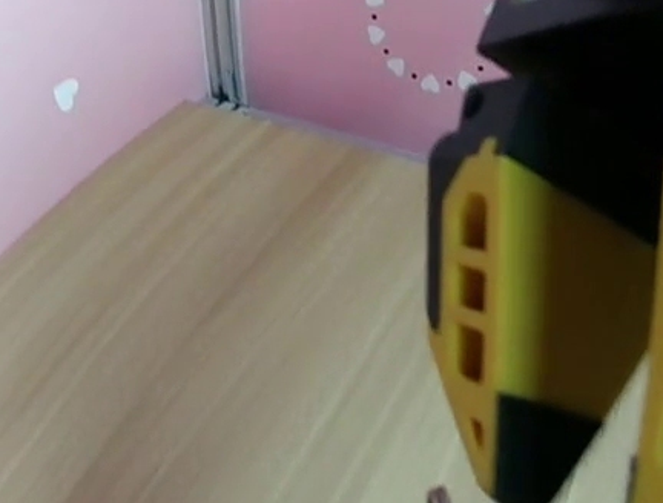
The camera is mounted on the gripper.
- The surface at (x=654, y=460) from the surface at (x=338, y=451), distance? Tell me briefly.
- 38.6 centimetres or so.
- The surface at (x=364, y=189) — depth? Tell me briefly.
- It's roughly 65.1 centimetres from the lens.
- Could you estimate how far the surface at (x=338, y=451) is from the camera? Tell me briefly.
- Its depth is about 43.5 centimetres.
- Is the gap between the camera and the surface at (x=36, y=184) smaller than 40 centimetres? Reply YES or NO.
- NO
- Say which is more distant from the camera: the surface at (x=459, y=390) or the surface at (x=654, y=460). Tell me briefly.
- The surface at (x=459, y=390) is deeper.
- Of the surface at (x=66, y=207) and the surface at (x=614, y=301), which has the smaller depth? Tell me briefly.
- That's the surface at (x=614, y=301).
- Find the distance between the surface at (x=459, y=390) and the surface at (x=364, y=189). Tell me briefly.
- approx 54.5 centimetres
